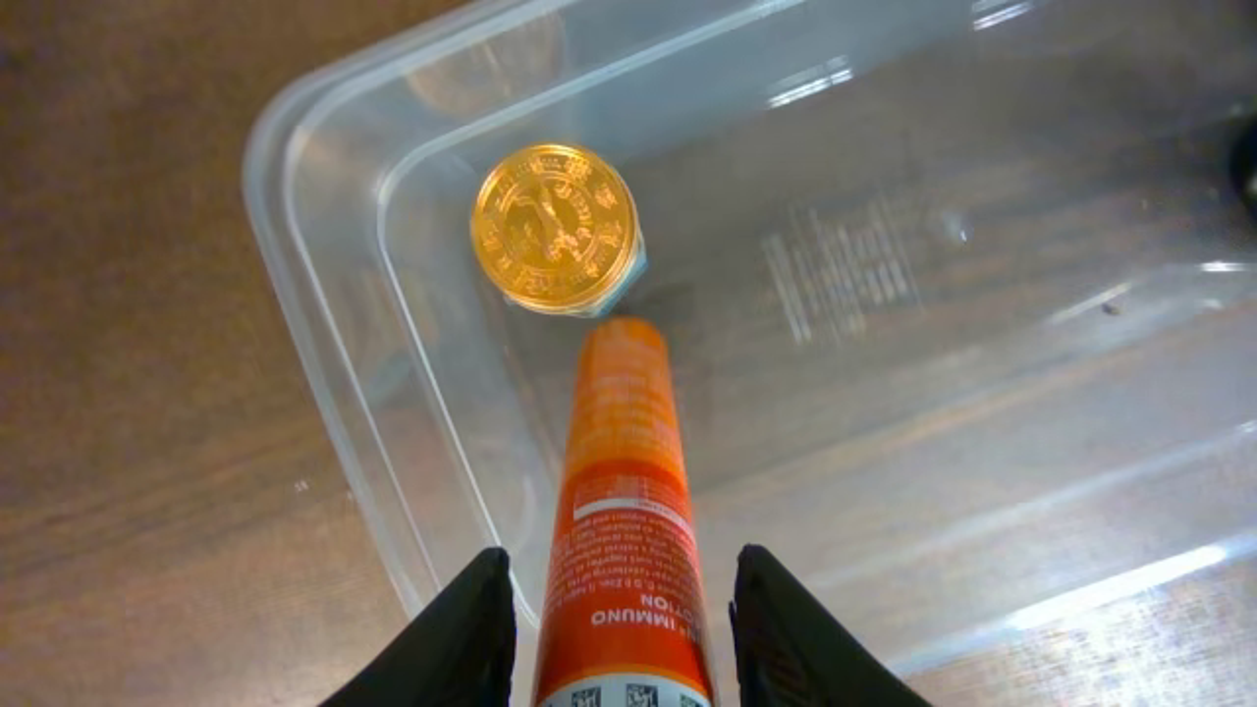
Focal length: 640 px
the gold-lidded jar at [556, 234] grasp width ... 3.9 centimetres.
